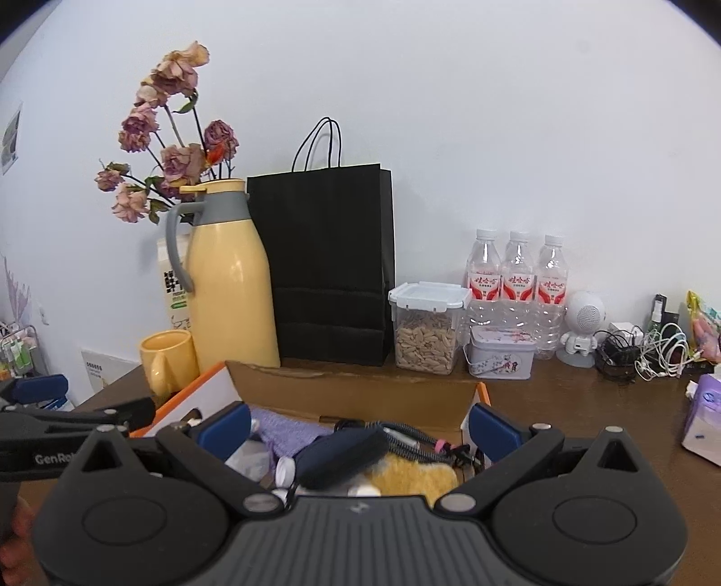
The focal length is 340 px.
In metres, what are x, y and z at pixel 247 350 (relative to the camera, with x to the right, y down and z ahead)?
(-0.171, 0.038, 0.481)

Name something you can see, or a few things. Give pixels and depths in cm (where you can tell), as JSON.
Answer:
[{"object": "tin", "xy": [500, 359], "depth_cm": 49.0}, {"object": "yellow sponge", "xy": [414, 478], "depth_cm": 23.6}, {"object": "white bottle cap", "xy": [284, 472], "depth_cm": 28.3}, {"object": "dark blue pouch", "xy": [343, 454], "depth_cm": 21.3}, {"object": "braided cable", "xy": [405, 437]}]

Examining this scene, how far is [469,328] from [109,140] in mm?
1111

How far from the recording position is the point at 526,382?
0.48 meters

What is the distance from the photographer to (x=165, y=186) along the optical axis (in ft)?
1.48

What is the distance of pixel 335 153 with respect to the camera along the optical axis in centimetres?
57.6

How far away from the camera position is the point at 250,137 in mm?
599

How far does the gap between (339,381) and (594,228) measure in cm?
53.6

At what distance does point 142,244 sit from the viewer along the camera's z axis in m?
0.76

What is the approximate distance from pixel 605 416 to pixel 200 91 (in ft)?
3.35

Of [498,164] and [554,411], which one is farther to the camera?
[498,164]

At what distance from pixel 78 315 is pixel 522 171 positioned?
146.4 centimetres

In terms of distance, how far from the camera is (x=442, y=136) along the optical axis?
0.52 meters

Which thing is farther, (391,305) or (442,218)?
(442,218)

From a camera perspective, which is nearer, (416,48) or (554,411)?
(554,411)

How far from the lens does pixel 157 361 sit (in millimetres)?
424

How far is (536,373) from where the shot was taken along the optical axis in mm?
510

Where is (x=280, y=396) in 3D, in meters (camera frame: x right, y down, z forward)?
(-0.105, 0.091, 0.418)
